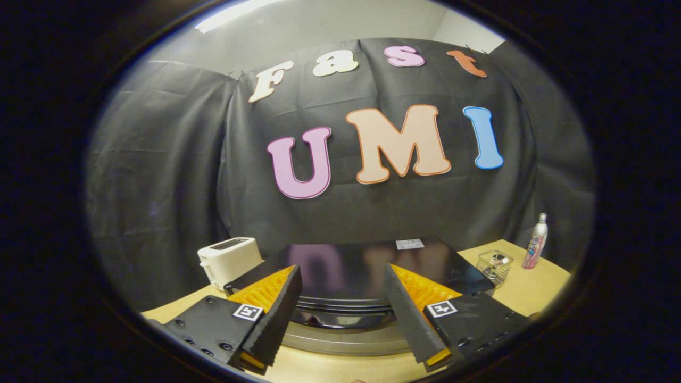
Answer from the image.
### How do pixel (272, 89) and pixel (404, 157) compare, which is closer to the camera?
Pixel (404, 157)

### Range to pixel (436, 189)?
About 559 millimetres

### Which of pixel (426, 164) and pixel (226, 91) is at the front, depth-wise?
Pixel (426, 164)

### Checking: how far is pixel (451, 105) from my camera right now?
About 505 millimetres

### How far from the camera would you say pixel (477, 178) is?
About 516 millimetres

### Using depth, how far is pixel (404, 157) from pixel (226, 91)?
About 1171 millimetres

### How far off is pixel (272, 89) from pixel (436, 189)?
About 955 millimetres

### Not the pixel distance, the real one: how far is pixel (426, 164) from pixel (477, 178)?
About 224 millimetres

